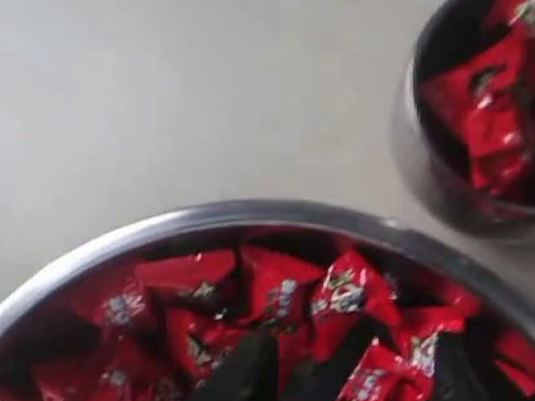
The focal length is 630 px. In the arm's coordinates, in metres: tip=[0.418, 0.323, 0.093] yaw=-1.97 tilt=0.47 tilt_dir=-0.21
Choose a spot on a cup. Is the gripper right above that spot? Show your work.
Cup: pixel (465, 203)
Going straight down, the gripper lands at: (378, 331)
Error right in the image ~ 0.025 m
Error up in the image ~ 0.038 m
Image right, in the arm's axes = (cos(yaw), sin(yaw)) = (cos(-1.97), sin(-1.97)) = (-0.389, -0.921)
Image up, in the arm's axes = (-sin(yaw), cos(yaw)) = (0.921, -0.389)
Move = error right * image right + error up * image up = 0.025 * (-0.389, -0.921) + 0.038 * (0.921, -0.389) = (0.025, -0.038) m
Target = tip + move = (0.418, 0.323) + (0.025, -0.038) = (0.443, 0.285) m
Distance to move = sqrt(0.025**2 + (-0.038)**2) = 0.045 m
Lined up (within 0.02 m)? 0.045 >= 0.02, so no
